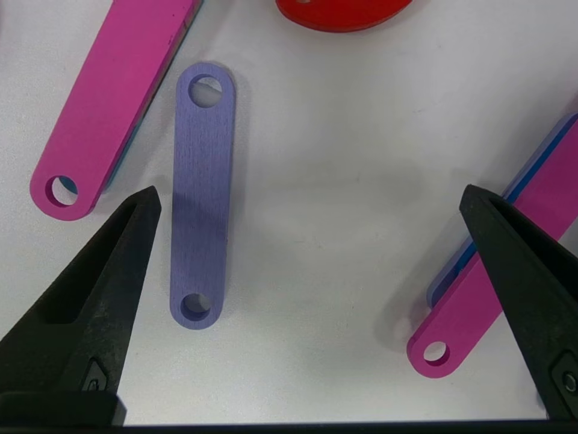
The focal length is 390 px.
the surface at (148, 248) / the purple strip at (201, 196) distance - 0.024 m
the surface at (138, 97) / the surface at (554, 182) distance - 0.136 m
the surface at (467, 23) / the surface at (428, 195) distance - 0.058 m
the surface at (153, 308) / the surface at (295, 106) distance - 0.086 m
camera depth of the surface at (467, 23) - 0.128 m
the purple strip at (201, 196) observed depth - 0.125 m
distance camera to the surface at (554, 182) - 0.129 m
measured depth of the surface at (148, 248) - 0.111 m
